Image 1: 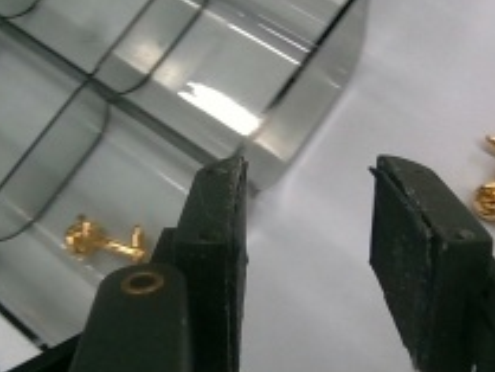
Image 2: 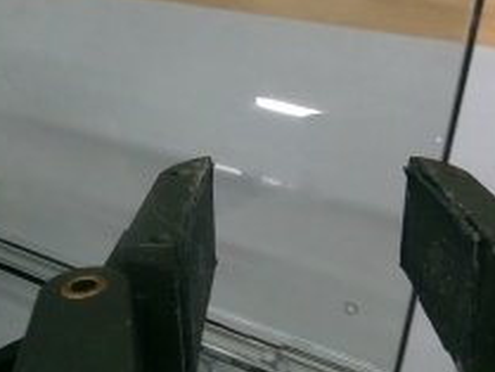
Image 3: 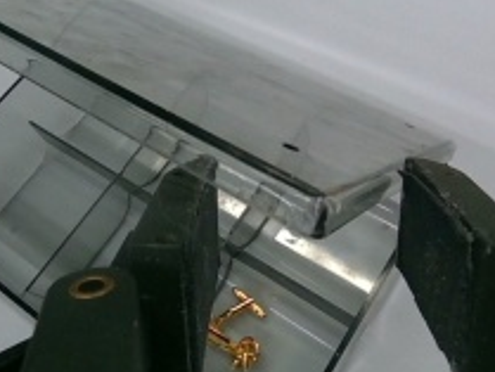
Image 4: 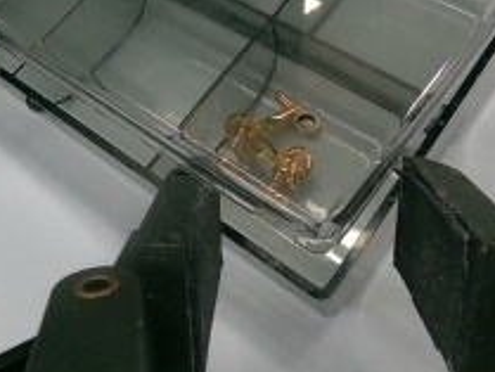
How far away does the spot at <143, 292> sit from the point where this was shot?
0.071 m

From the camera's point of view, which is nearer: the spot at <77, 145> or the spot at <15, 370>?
the spot at <15, 370>

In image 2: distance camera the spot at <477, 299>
0.070 m

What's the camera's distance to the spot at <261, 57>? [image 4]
0.167 m

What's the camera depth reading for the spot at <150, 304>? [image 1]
0.066 m

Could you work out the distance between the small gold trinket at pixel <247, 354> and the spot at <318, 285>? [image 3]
0.040 m

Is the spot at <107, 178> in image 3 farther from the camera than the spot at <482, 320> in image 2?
yes

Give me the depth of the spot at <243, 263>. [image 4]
0.152 m

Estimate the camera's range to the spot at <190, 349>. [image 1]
0.061 m

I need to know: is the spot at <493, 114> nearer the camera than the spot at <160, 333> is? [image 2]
no

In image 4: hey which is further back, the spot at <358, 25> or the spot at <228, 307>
the spot at <358, 25>

